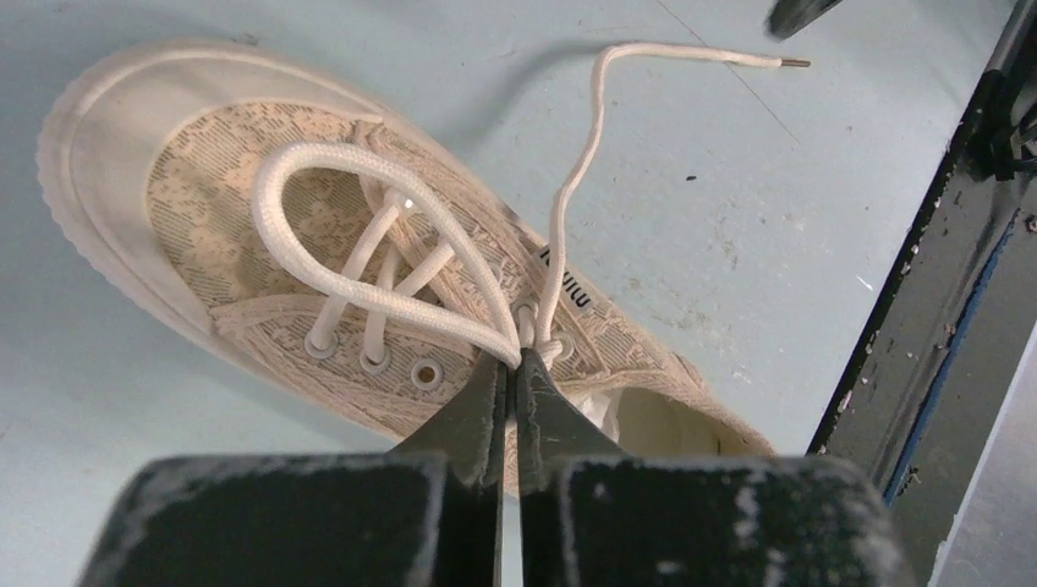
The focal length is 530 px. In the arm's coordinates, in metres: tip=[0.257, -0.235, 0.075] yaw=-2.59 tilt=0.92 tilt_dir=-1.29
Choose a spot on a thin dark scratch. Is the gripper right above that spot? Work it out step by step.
Thin dark scratch: pixel (790, 131)
Going straight down, the gripper lands at: (460, 337)
Offset right in the picture ≈ 0.175 m
Offset up in the picture ≈ 0.101 m
Picture right, in the arm's axes = (cos(yaw), sin(yaw)) = (cos(-2.59), sin(-2.59)) = (-0.852, -0.524)
Picture up, in the arm's axes = (-sin(yaw), cos(yaw)) = (0.524, -0.852)
Move = offset right × picture right + offset up × picture up = 0.175 × (-0.852, -0.524) + 0.101 × (0.524, -0.852) = (-0.096, -0.178) m
Target = tip + move = (0.257, -0.235) + (-0.096, -0.178) = (0.161, -0.413) m
Distance to move = √((-0.096)² + (-0.178)²) = 0.202 m
Lined up (within 0.02 m)? 0.202 ≥ 0.02, so no
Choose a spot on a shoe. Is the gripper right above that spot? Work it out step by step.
Shoe: pixel (235, 177)
Going straight down, the gripper lands at: (460, 337)
Offset right in the picture ≈ -0.074 m
Offset up in the picture ≈ 0.051 m
Picture right, in the arm's axes = (cos(yaw), sin(yaw)) = (cos(-2.59), sin(-2.59)) = (-0.852, -0.524)
Picture up, in the arm's axes = (-sin(yaw), cos(yaw)) = (0.524, -0.852)
Move = offset right × picture right + offset up × picture up = -0.074 × (-0.852, -0.524) + 0.051 × (0.524, -0.852) = (0.090, -0.005) m
Target = tip + move = (0.257, -0.235) + (0.090, -0.005) = (0.347, -0.240) m
Distance to move = √(0.090² + (-0.005)²) = 0.090 m
Lined up (within 0.02 m)? 0.090 ≥ 0.02, so no
